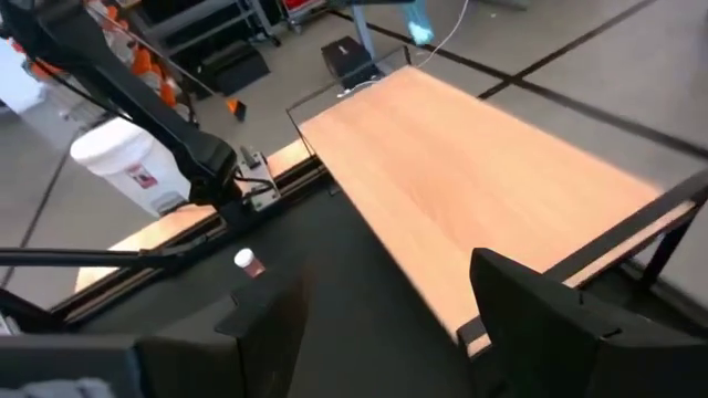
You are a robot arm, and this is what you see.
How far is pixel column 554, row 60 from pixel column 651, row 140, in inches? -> Close to 35.1in.
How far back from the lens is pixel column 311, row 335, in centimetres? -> I'd say 44.9cm.
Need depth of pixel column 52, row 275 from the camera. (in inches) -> Its depth is about 90.3in.
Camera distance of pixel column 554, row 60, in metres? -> 2.199m, roughly.
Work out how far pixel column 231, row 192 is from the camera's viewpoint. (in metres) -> Looks like 0.603m.
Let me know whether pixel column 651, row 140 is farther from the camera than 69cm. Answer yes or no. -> Yes.
